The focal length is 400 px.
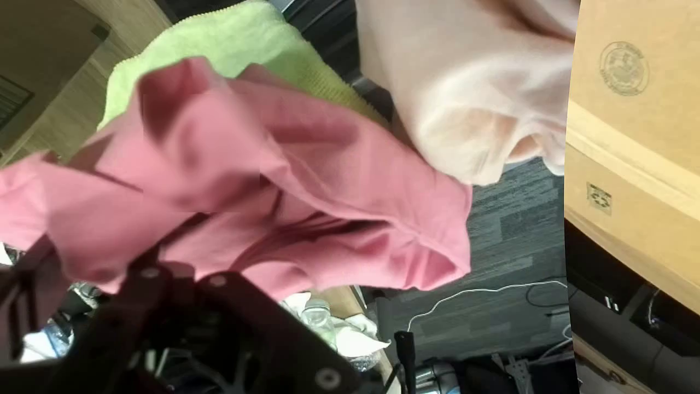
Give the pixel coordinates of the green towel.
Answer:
[234, 40]

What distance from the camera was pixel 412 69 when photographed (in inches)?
6.97

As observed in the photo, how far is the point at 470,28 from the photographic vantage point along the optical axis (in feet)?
0.554

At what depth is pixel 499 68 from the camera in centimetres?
16.9

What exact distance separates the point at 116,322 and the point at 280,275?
0.063m

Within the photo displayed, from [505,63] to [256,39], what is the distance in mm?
112

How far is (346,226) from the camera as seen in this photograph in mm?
155

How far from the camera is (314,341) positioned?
0.311 feet

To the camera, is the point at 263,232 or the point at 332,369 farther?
the point at 263,232

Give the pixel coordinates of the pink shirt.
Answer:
[350,152]

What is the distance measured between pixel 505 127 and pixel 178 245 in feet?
0.488

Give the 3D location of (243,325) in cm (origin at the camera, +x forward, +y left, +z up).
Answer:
(10.1, 2.7, -3.2)

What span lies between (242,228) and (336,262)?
3.7cm

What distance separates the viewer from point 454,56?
0.170 meters

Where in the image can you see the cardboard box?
[629,126]

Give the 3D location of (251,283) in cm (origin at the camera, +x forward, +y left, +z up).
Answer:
(11.2, 2.8, -2.4)

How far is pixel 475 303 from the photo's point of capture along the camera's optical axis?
68.57 inches

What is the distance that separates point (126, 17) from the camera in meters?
0.281

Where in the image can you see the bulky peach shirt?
(454, 82)

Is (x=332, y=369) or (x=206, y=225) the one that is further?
(x=206, y=225)

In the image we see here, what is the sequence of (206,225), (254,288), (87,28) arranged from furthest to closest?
(87,28), (206,225), (254,288)
